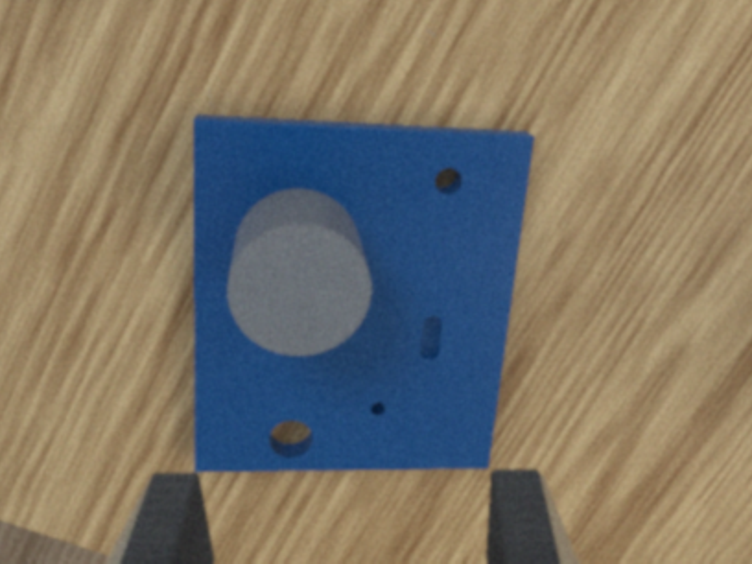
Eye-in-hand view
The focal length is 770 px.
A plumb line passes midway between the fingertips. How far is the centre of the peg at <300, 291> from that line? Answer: 1.1 centimeters
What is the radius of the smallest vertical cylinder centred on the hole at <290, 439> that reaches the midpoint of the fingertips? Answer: 9.1 centimeters
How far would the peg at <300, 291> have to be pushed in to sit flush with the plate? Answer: 4.0 centimeters
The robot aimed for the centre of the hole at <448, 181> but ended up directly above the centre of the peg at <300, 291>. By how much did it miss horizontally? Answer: 6.0 centimeters
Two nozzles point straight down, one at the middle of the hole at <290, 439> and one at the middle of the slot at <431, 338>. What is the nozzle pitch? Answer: 7.0 centimeters
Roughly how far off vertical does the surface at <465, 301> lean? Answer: 90°
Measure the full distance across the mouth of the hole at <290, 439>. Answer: 1.7 centimeters
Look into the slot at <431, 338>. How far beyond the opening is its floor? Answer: 0.4 centimeters
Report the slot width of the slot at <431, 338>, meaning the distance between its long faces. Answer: 0.7 centimeters
